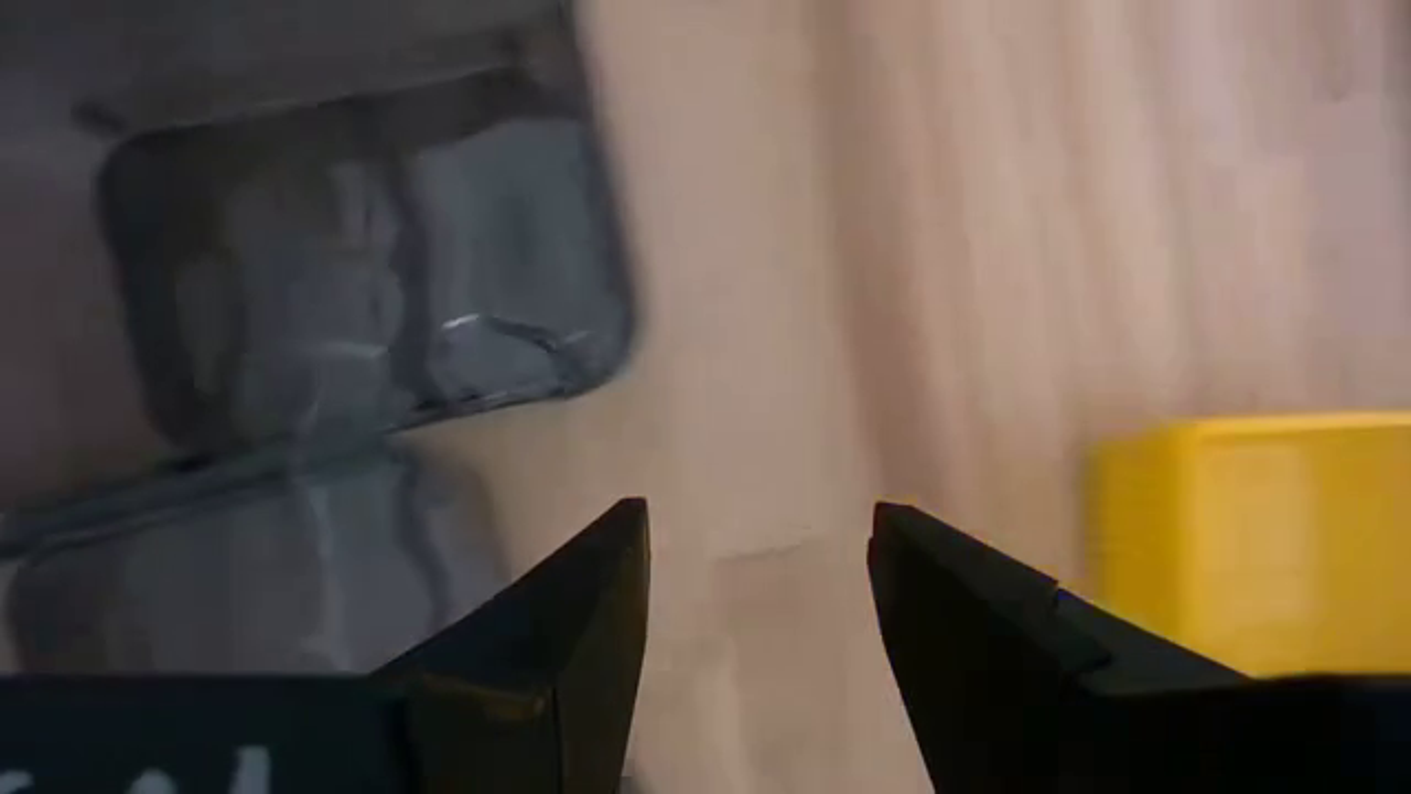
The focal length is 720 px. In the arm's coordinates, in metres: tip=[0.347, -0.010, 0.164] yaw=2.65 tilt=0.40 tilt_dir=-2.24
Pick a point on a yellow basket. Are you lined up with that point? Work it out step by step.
Yellow basket: pixel (1251, 508)
Where the gripper would land: (700, 461)
Error right in the picture ≈ 0.232 m
Error up in the picture ≈ -0.021 m
Picture right, in the arm's axes = (cos(yaw), sin(yaw)) = (cos(2.65), sin(2.65)) = (-0.882, 0.472)
Picture up, in the arm's axes = (-sin(yaw), cos(yaw)) = (-0.472, -0.882)
Move = error right * picture right + error up * picture up = 0.232 * (-0.882, 0.472) + (-0.021) * (-0.472, -0.882) = (-0.195, 0.128) m
Target = tip + move = (0.347, -0.010) + (-0.195, 0.128) = (0.152, 0.118) m
Length of the move = sqrt((-0.195)^2 + 0.128^2) = 0.233 m
Lined up (within 0.02 m)? 0.233 >= 0.02, so no
